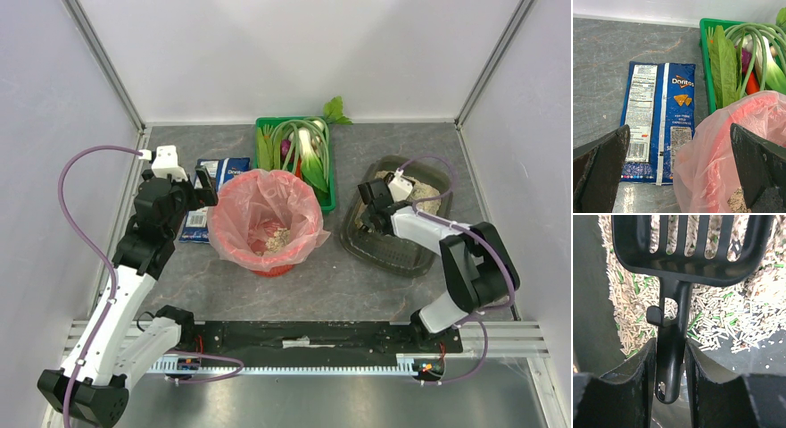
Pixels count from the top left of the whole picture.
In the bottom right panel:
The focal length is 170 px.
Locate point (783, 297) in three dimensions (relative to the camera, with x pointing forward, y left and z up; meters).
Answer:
(0.143, -0.084, 0.020)

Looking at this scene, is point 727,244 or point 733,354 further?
point 733,354

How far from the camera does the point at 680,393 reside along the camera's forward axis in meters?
0.180

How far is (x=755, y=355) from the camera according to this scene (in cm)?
15.8

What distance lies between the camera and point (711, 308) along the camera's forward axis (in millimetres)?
153

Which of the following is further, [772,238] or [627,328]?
[627,328]

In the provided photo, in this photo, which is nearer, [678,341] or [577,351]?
[678,341]

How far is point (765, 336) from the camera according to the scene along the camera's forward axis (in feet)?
0.501

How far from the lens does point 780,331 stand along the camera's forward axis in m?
0.150

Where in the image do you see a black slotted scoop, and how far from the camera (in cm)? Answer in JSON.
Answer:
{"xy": [692, 246], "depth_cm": 13.5}

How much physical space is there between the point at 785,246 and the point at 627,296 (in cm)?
13.2

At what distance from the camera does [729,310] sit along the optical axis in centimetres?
15.0

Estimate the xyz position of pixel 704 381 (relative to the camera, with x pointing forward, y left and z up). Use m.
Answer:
(0.066, -0.010, -0.023)

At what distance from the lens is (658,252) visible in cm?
13.7

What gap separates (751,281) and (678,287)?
0.061m

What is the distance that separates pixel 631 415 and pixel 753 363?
0.424 ft

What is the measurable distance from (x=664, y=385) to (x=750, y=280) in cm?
10.8

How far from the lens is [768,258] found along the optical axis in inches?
5.29
